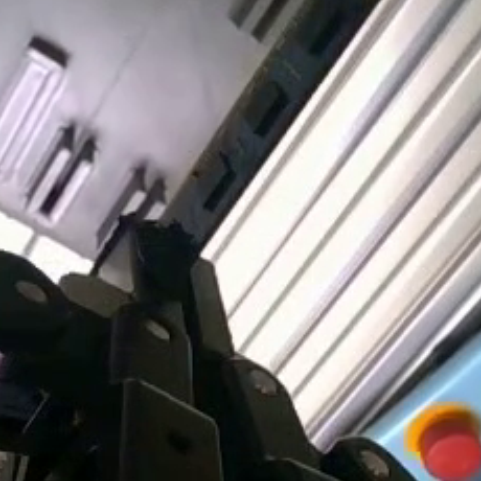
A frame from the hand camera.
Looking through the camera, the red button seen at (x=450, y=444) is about 385 mm away.
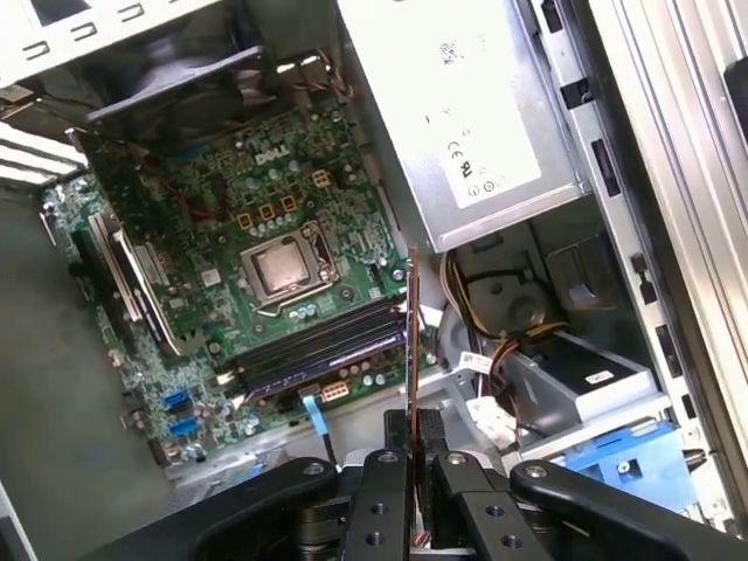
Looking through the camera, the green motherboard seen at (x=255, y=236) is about 361 mm away.
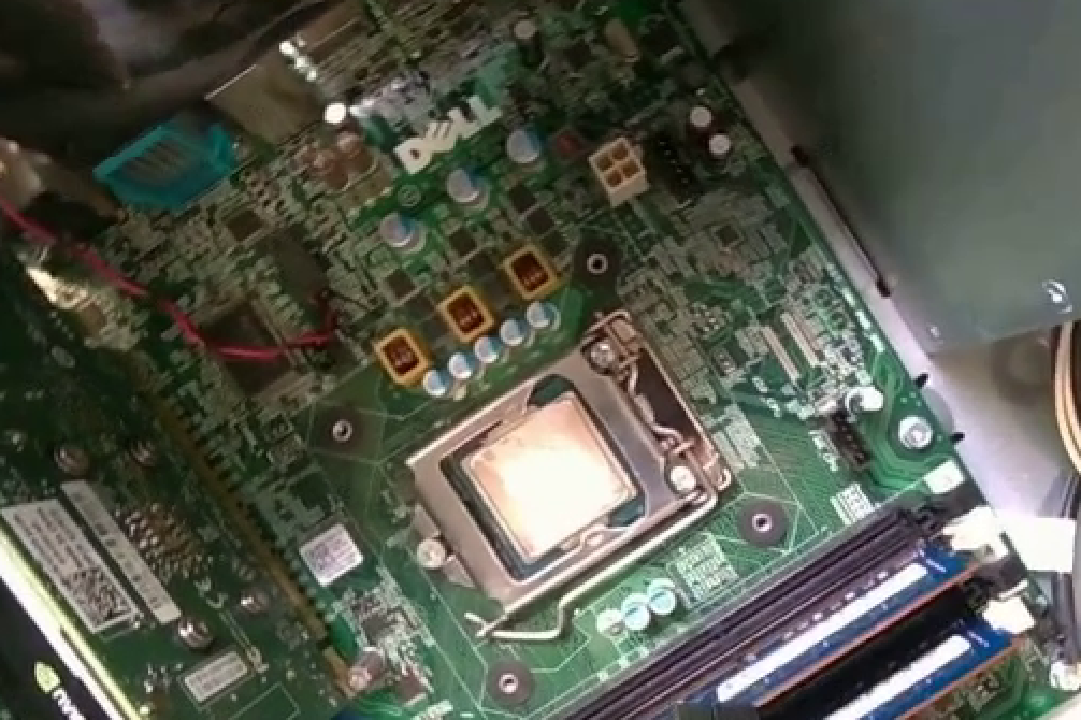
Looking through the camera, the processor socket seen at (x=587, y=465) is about 205 mm away.
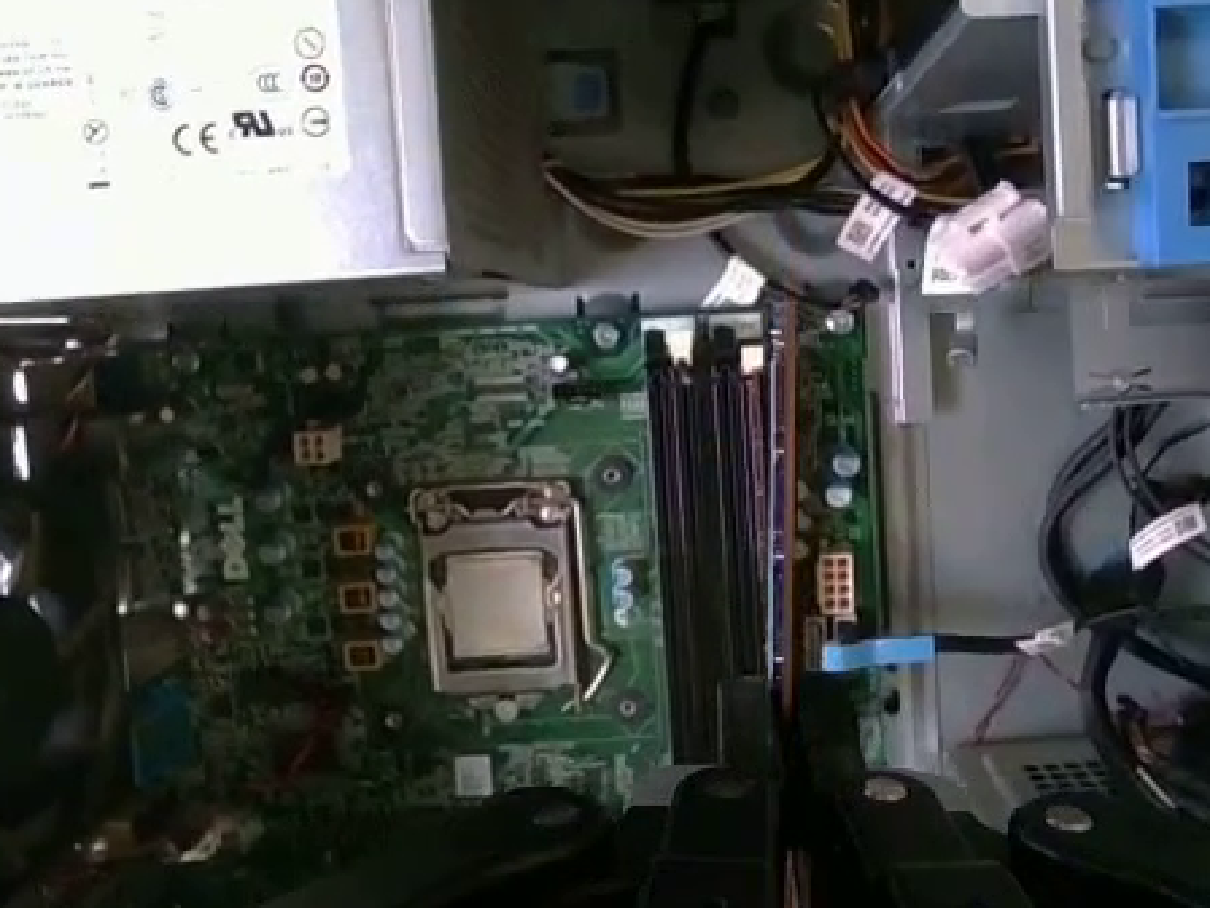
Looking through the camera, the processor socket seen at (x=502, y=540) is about 332 mm away.
